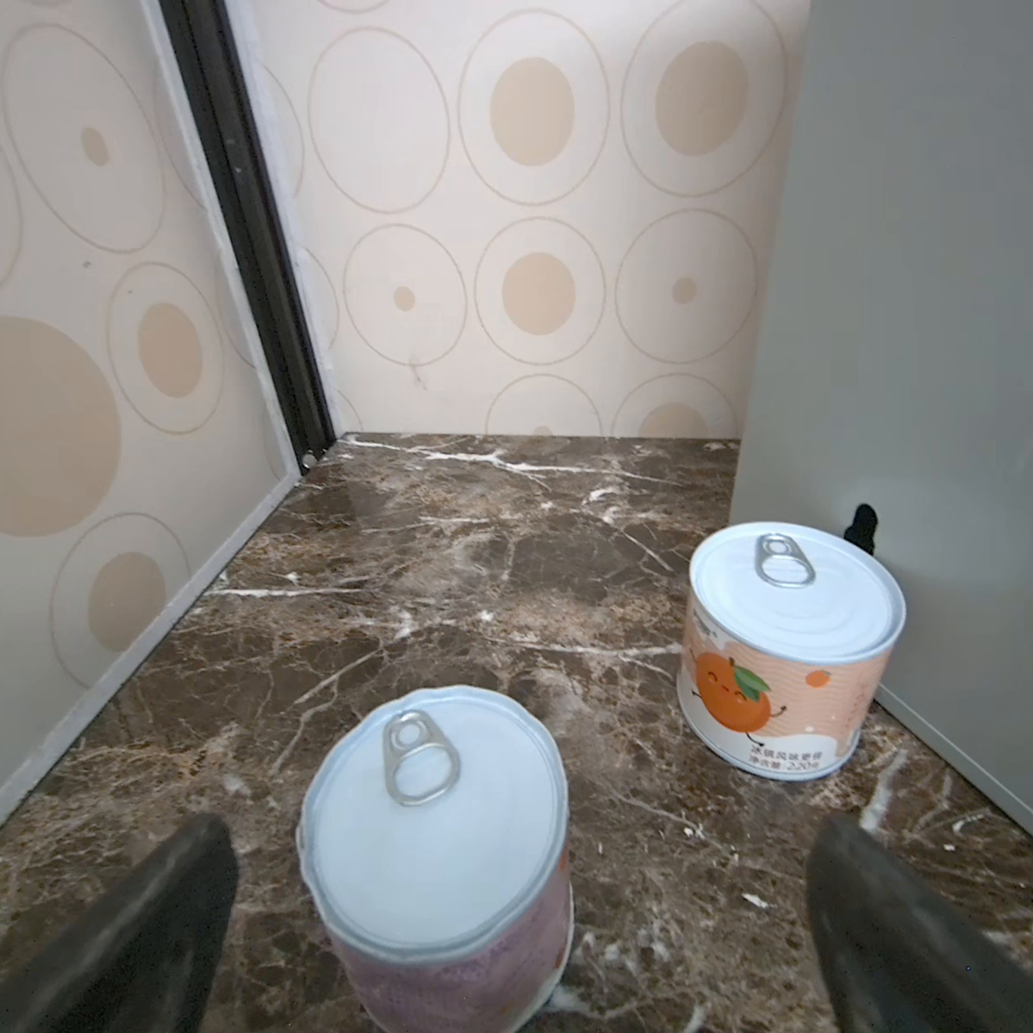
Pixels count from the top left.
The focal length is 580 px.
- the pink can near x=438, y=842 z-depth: 6.1 inches
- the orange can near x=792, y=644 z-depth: 7.9 inches
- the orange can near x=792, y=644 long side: 3.8 inches
